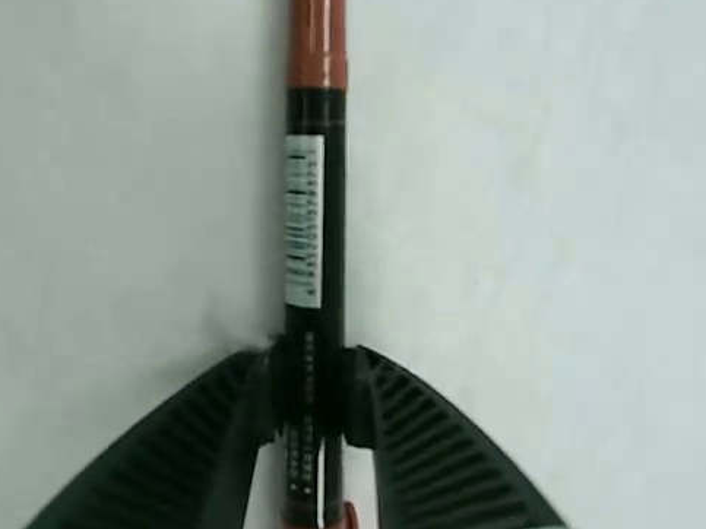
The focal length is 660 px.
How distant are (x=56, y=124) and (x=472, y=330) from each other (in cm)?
9.5

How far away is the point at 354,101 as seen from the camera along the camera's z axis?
13.1cm

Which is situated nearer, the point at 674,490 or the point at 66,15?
the point at 66,15

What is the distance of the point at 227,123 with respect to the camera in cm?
12.5

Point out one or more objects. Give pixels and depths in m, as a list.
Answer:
- white sticker [306, 218]: 0.127 m
- pen [319, 101]: 0.125 m

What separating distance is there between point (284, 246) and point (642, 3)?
88 millimetres

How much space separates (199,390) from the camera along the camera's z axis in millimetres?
110

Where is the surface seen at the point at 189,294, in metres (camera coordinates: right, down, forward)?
(-0.033, 0.006, 0.131)

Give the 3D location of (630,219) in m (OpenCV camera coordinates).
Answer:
(0.062, -0.010, 0.150)

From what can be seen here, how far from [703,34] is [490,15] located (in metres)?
0.05

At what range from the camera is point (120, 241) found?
0.414 feet

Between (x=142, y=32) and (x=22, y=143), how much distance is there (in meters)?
0.03

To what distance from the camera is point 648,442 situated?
0.536ft

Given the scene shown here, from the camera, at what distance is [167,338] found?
0.435 feet

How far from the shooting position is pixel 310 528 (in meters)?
0.13

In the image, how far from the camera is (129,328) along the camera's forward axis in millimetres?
131

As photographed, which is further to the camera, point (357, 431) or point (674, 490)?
point (674, 490)
